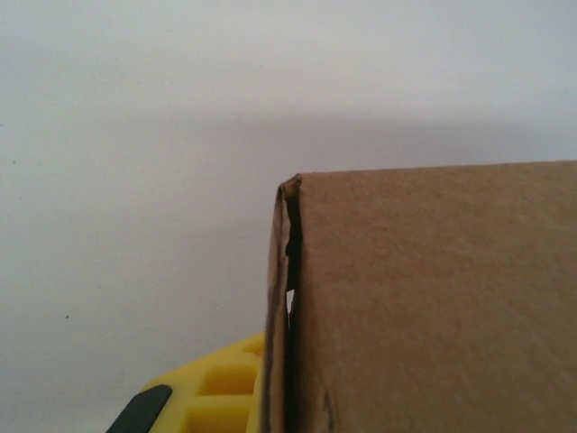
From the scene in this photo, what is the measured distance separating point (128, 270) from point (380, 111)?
0.178 metres

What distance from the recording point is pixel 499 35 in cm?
29.1

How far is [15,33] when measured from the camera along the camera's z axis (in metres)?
0.196

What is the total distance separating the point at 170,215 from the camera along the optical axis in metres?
0.176

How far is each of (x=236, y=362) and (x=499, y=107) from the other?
27.4 centimetres

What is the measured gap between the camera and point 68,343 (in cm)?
14.7

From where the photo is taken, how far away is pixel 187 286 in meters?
0.165

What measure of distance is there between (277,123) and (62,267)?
5.28 inches

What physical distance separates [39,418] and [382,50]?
0.930ft

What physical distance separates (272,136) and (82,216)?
0.354 feet

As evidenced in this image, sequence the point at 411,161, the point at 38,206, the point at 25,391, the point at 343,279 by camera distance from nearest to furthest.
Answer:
the point at 343,279
the point at 25,391
the point at 38,206
the point at 411,161

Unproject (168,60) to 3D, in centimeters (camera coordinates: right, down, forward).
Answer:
(-7.0, -9.3, 21.1)

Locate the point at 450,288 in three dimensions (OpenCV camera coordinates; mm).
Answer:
(29, 12, 61)

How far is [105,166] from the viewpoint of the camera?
0.178 metres

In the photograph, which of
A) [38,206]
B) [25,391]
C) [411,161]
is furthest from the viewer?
[411,161]

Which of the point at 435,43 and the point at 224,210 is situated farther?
the point at 435,43

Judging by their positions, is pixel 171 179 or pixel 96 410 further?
pixel 171 179

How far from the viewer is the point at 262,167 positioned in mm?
197

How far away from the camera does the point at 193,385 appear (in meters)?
0.064

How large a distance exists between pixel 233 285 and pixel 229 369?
10.2 centimetres

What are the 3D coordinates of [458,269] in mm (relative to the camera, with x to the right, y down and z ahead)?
(31, 9, 63)

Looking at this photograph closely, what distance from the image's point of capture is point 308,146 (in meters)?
0.209

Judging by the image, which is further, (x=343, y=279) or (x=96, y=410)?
(x=96, y=410)
